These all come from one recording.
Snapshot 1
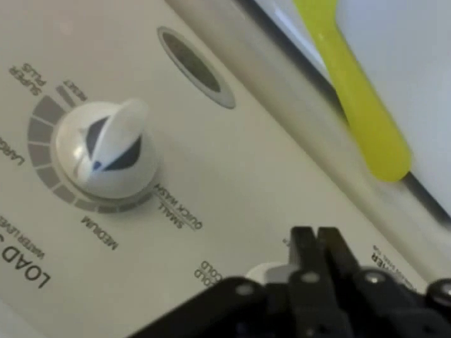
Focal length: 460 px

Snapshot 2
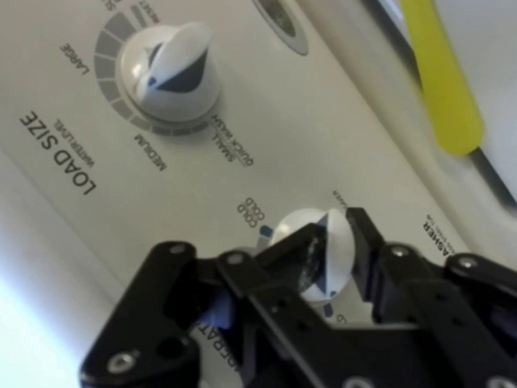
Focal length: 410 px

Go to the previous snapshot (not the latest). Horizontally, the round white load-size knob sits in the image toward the left.
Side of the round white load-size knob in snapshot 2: left.
